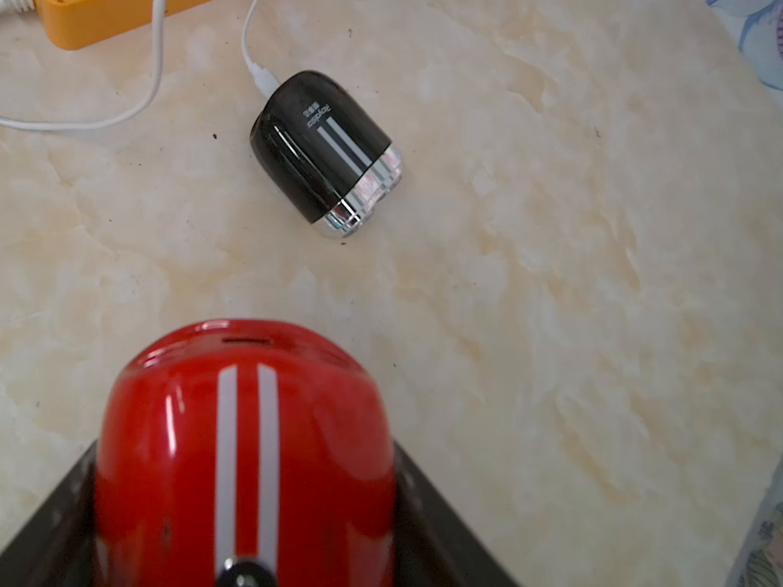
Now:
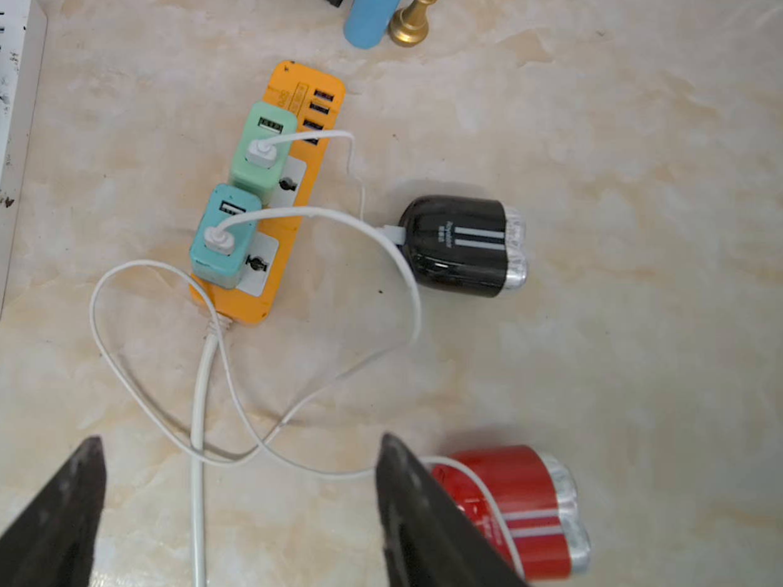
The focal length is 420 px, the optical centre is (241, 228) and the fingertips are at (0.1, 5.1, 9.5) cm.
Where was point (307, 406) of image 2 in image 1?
[39, 154]
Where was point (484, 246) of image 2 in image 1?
[341, 155]
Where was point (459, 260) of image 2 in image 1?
[304, 148]
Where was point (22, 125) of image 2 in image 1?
out of view
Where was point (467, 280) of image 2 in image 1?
[293, 167]
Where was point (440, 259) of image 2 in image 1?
[287, 131]
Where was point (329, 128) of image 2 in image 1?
out of view
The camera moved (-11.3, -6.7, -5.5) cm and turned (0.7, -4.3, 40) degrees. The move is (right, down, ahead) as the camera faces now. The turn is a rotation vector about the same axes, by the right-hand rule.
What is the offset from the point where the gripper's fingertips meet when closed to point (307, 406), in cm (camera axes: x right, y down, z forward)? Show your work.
Same point in image 1: (39, 154)
Lens distortion: small
Corrected for the turn = (39, 154) rotated by (-0.7, 4.3, -40) degrees = (76, 293)
Shift in x = 76 − 307 = -231 px
Pixels from centre = 76 − 241 = -165 px
Depth = (focal length × move right − pixels from centre × move ahead) / shift = (420 × (-11.3) − (-165) × (-5.5)) / (-231) = (-4746 − 907.5) / (-231) = -5653.5 / (-231) = 24.5 cm
Right of the camera ≈ 3.8 cm
Down from the camera ≈ 9.7 cm
Offset = (right, down, depth) − fingertips = (3.8, 9.7, 24.5) − (0.1, 5.1, 9.5) = (3.7, 4.6, 15.0) cm
Between the fingers? no
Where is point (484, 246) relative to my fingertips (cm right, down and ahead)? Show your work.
Same point in image 1: (341, 155)
Lens distortion: small
Corrected for the turn = (341, 155) rotated by (-0.7, 4.3, -40) degrees = (302, 100)
Shift in x = 302 − 484 = -182 px
Pixels from centre = 302 − 241 = 61 px
Depth = (focal length × move right − pixels from centre × move ahead) / shift = (420 × (-11.3) − 61 × (-5.5)) / (-182) = (-4746 − (-335.5)) / (-182) = -4410.5 / (-182) = 24.2 cm
Right of the camera = (x − centre x) × depth / focal length = (484 − 241) × 24.2 / 420 = 14.0 cm
Down from the camera = (y − centre y) × depth / focal length = (246 − 228) × 24.2 / 420 = 1.0 cm
Offset = (right, down, depth) − fingertips = (14.0, 1.0, 24.2) − (0.1, 5.1, 9.5) = (13.9, -4.1, 14.7) cm
Between the fingers? no
